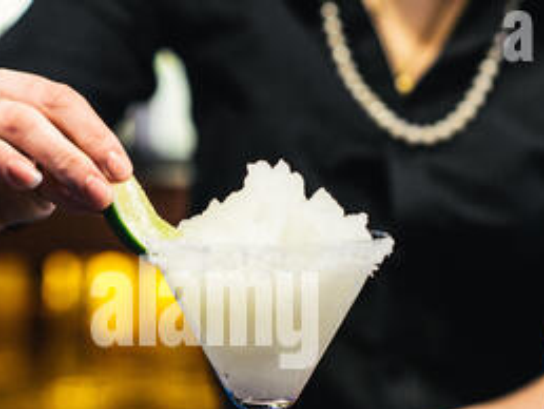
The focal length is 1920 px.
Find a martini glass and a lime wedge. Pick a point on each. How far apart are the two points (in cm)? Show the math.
Martini glass: at (266, 372), depth ≈ 87.7 cm
Lime wedge: at (136, 218), depth ≈ 88.1 cm
Gap across the image ≈ 9.2 cm
Depth gap = 88.1 − 87.7 = 0.4 cm
Straight-line distance = √(gap across the image² + depth gap²) = √(9.2² + 0.4²) = 9.2 cm
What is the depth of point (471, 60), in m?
1.175
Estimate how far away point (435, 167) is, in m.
1.164
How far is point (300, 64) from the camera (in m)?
1.176
